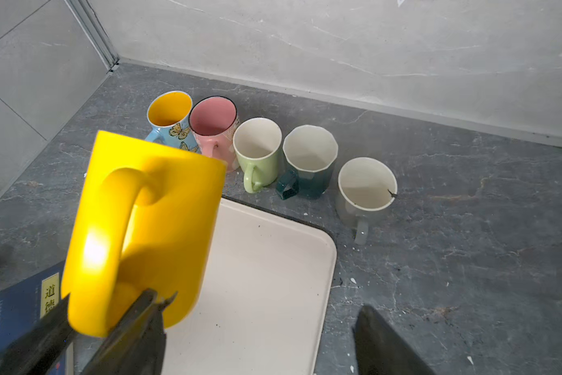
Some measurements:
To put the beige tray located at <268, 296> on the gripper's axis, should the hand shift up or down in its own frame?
down

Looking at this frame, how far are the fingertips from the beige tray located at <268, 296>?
35.5 centimeters

